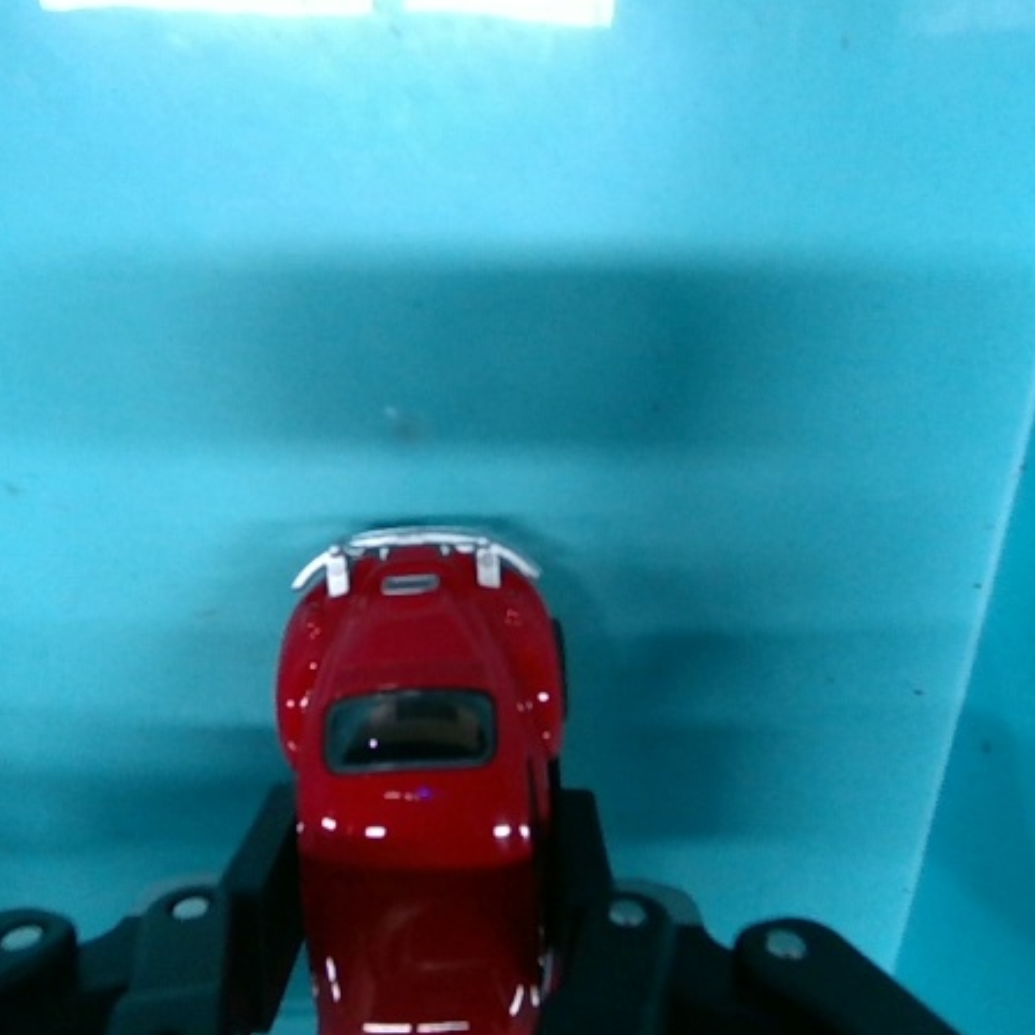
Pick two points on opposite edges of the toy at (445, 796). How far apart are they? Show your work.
Actual size: about 3.8 cm
Edge pixels: (297, 796), (552, 796)
Size in the image = 552 - 297 = 255 px
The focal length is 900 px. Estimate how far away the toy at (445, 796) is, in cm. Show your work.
Distance = focal length * actual size / size in the image = 900 * 3.8 / 255 = 13.4 cm
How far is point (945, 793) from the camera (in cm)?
18.0
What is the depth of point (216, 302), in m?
0.145
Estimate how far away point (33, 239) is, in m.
0.141
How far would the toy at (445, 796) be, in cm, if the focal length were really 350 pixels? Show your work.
Distance = focal length * actual size / size in the image = 350 * 3.8 / 255 = 5.2 cm
